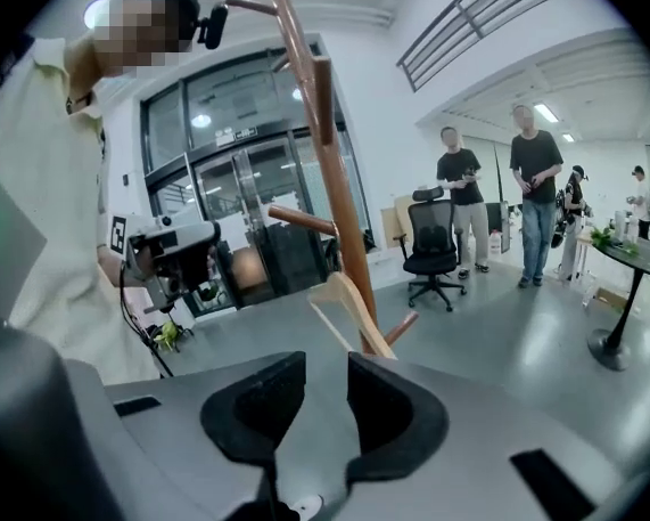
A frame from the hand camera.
distance from camera to point (466, 263)?
A) 6.7 ft
B) 11.2 ft
A)

distance from camera to point (378, 287)?
A) 14.1 ft
B) 7.8 ft
C) 2.4 ft
D) 4.3 ft
B)

distance from camera to point (466, 328)?
A) 3.9 ft
B) 7.7 ft
A)

